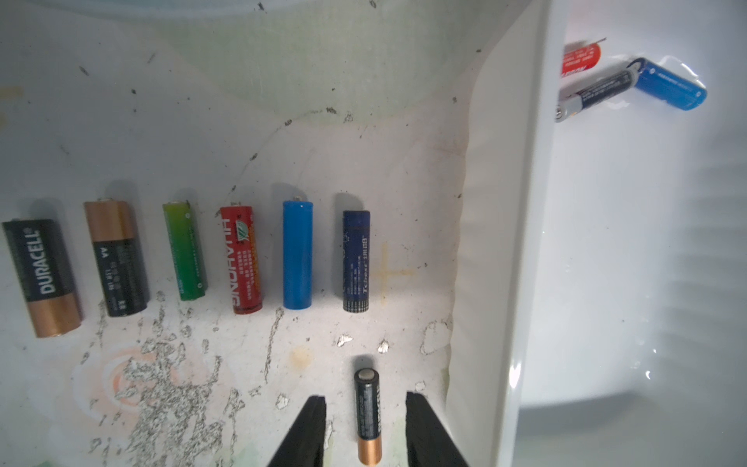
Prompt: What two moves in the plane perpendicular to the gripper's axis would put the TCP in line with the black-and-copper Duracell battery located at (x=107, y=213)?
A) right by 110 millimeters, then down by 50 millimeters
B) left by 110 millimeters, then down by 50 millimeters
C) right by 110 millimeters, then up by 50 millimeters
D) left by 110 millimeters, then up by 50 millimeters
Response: D

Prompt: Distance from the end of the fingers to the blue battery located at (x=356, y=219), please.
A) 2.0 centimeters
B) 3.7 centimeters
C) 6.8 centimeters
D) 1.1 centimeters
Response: C

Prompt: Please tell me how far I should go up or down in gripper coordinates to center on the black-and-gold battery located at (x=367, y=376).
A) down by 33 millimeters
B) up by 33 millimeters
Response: A

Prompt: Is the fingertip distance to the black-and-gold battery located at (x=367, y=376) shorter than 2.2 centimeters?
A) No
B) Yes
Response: A

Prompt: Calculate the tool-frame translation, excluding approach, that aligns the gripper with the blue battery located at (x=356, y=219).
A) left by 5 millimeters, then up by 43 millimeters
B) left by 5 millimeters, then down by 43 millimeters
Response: A

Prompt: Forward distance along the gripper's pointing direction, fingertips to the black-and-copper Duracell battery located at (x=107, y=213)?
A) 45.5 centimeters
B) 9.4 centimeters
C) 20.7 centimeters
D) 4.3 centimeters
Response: D

